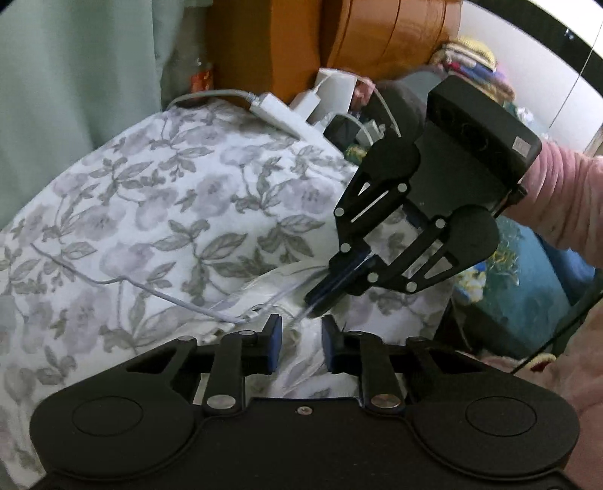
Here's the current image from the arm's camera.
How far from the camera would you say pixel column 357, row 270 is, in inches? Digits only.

8

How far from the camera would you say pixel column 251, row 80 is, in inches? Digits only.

16

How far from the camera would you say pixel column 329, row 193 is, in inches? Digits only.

14

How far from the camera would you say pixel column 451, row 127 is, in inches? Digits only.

7

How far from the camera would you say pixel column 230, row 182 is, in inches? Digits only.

14

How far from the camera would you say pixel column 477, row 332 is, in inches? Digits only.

17

